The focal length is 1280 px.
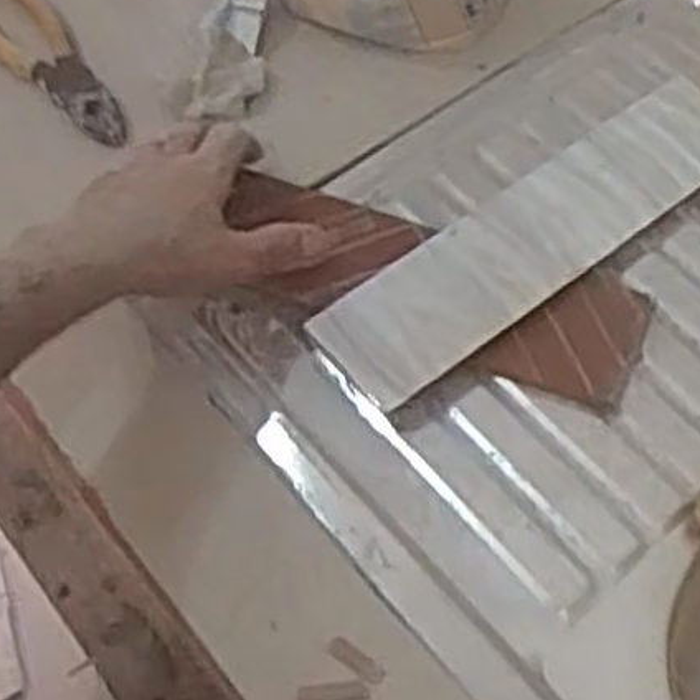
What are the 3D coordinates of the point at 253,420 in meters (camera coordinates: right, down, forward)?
(-0.054, 0.039, 0.737)

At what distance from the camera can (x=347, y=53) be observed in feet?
2.91

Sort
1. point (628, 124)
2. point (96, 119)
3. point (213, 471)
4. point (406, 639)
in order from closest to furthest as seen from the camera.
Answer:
1. point (406, 639)
2. point (213, 471)
3. point (628, 124)
4. point (96, 119)

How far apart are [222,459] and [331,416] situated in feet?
0.21

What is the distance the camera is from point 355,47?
0.88 meters

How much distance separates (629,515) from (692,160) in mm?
225

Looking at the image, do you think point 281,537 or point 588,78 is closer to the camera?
point 281,537

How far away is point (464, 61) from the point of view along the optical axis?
2.850 ft

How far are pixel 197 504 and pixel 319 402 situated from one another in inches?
3.54

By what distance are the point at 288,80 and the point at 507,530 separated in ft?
1.21

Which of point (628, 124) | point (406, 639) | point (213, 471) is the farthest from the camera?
point (628, 124)

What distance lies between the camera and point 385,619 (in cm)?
64.8

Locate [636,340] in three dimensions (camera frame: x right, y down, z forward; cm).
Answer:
(16.3, -0.5, 72.3)

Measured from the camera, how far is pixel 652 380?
28.19 inches

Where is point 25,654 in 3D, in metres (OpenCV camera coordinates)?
(-0.402, 0.378, 1.662)

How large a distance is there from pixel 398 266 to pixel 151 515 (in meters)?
0.20

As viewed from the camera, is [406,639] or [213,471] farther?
[213,471]

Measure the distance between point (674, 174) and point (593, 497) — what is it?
0.21 meters

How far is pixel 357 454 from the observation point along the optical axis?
710 millimetres

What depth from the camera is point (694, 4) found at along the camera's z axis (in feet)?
2.84

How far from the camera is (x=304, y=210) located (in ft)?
2.59

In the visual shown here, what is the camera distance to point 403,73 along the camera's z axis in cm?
87.2

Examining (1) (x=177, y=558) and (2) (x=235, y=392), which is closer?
(1) (x=177, y=558)
